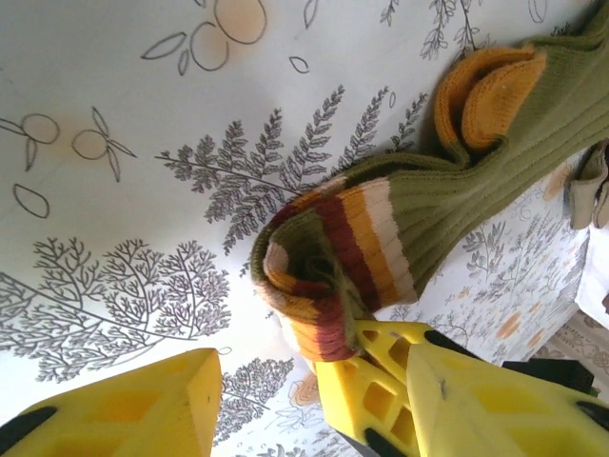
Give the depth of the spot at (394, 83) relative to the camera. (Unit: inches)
4.6
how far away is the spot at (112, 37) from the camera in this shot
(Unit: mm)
71
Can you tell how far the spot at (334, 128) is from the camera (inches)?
4.5
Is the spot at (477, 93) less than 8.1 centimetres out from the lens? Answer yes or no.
no
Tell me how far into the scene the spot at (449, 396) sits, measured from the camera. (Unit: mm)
67
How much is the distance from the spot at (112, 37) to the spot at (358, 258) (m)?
0.105
